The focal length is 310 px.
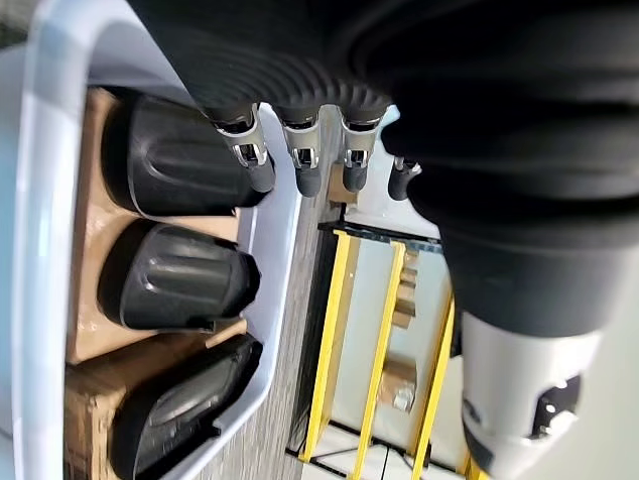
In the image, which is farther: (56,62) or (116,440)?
(116,440)

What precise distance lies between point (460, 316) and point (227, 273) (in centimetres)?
45.3

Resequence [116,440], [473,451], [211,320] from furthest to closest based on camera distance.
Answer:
1. [211,320]
2. [116,440]
3. [473,451]

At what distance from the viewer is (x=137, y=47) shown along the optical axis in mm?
255

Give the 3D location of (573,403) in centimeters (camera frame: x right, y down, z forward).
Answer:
(5.1, 3.3, 6.1)

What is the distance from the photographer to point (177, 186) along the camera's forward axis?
37.7 centimetres

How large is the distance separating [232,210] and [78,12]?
28.4 cm

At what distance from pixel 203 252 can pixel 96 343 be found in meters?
0.158

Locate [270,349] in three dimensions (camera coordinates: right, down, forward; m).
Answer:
(-0.091, 0.203, 0.574)

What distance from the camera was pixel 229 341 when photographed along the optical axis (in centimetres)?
47.7

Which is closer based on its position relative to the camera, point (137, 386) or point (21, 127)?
point (21, 127)

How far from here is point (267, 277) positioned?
1.852ft

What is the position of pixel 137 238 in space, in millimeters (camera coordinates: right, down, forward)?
(-183, -1, 321)

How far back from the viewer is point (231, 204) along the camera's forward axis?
46.0cm

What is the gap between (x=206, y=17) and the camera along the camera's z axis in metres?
0.066

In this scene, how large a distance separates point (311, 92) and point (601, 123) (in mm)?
66

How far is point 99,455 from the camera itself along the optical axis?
0.986 feet

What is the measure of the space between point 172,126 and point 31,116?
0.517 feet

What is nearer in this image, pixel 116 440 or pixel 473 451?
pixel 473 451

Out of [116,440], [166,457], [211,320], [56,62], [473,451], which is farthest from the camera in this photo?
[211,320]

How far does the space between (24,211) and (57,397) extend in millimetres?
133

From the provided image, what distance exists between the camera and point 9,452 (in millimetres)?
211

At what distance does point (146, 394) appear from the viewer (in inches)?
12.94
